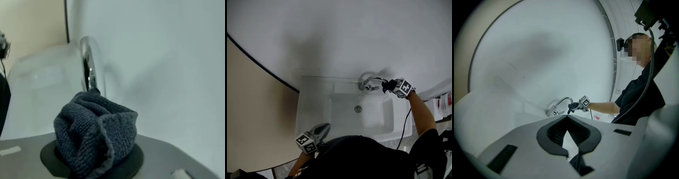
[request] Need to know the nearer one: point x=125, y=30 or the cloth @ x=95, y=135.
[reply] cloth @ x=95, y=135
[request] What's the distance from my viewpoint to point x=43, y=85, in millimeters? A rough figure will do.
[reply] 383
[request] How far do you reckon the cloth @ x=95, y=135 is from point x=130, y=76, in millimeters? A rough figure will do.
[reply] 146
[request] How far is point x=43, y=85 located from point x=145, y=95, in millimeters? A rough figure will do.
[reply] 565
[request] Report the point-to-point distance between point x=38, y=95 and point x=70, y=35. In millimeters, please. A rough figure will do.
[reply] 630
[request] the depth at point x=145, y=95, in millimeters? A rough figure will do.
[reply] 151
